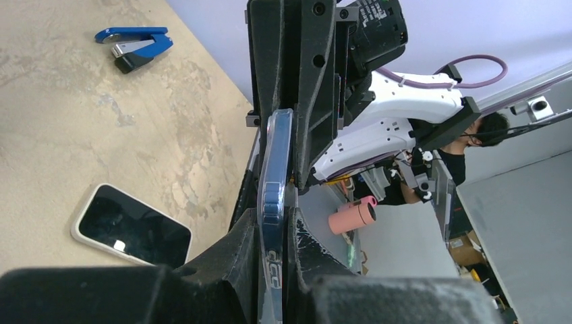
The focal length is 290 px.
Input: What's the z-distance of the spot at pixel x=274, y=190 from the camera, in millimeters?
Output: 119 millimeters.
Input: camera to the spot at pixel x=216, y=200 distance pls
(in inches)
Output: 20.9 inches.
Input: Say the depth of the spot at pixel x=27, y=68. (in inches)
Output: 13.4 inches.
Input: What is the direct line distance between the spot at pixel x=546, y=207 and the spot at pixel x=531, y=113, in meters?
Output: 2.686 meters.
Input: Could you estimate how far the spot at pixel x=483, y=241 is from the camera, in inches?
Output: 111.3 inches.
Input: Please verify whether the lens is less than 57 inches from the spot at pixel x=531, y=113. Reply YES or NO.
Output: YES.
